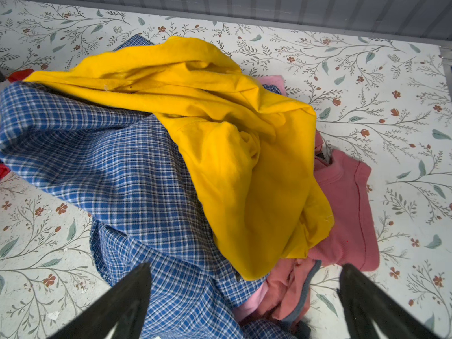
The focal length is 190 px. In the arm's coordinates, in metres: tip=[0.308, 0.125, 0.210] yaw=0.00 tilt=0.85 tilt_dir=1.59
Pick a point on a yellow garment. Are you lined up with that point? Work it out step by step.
Yellow garment: pixel (273, 207)
Where the gripper would land if it went straight down: (245, 264)
Gap right in the picture ~ 0.027 m
Gap up in the picture ~ 0.045 m
Picture right, in the arm's axes = (cos(yaw), sin(yaw)) = (cos(0.00), sin(0.00)) = (1.000, 0.000)
Picture up, in the arm's axes = (-sin(yaw), cos(yaw)) = (0.000, 1.000)
Move = gap right * picture right + gap up * picture up = 0.027 * (1.000, 0.000) + 0.045 * (0.000, 1.000) = (0.027, 0.045) m
Goal = tip + move = (0.308, 0.125) + (0.027, 0.045) = (0.335, 0.170) m
Length of the move = sqrt(0.027**2 + 0.045**2) = 0.052 m
Lined up (within 0.02 m)? 0.052 >= 0.02, so no
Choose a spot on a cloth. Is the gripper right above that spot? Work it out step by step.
Cloth: pixel (102, 157)
Where the gripper would land if it went straight down: (245, 264)
Gap right in the picture ~ -0.118 m
Gap up in the picture ~ 0.077 m
Picture right, in the arm's axes = (cos(yaw), sin(yaw)) = (cos(0.00), sin(0.00)) = (1.000, 0.000)
Picture up, in the arm's axes = (-sin(yaw), cos(yaw)) = (0.000, 1.000)
Move = gap right * picture right + gap up * picture up = -0.118 * (1.000, 0.000) + 0.077 * (0.000, 1.000) = (-0.118, 0.077) m
Goal = tip + move = (0.308, 0.125) + (-0.118, 0.077) = (0.190, 0.202) m
Length of the move = sqrt((-0.118)**2 + 0.077**2) = 0.141 m
Lined up (within 0.02 m)? 0.141 >= 0.02, so no
